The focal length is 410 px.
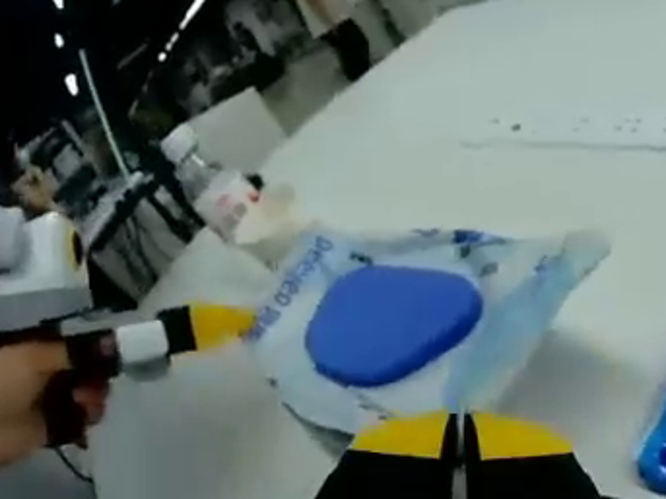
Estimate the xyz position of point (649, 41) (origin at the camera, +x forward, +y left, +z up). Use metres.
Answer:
(0.323, -0.350, 0.243)

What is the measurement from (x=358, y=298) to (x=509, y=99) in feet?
1.06

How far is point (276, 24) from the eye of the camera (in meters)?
4.45

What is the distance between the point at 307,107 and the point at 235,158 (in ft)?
7.42

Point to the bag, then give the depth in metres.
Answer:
[519,286], 0.147 metres

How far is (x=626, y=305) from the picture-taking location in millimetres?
177

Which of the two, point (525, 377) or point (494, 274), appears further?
point (525, 377)

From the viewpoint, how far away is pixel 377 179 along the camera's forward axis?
1.459ft

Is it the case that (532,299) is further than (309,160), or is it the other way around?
(309,160)

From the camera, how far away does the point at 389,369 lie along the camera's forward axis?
166mm

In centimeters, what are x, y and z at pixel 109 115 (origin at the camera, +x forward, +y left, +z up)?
(61.0, 40.2, 21.0)

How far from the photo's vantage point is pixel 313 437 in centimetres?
25.4

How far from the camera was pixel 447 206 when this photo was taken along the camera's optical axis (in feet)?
1.10

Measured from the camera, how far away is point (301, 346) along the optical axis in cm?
23.7

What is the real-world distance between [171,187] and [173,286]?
0.31 m

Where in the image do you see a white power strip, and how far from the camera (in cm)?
(628, 133), 25.6 cm

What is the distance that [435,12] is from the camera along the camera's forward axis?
2.45 metres

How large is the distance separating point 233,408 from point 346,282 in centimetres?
17.2

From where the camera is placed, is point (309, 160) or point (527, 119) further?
point (309, 160)
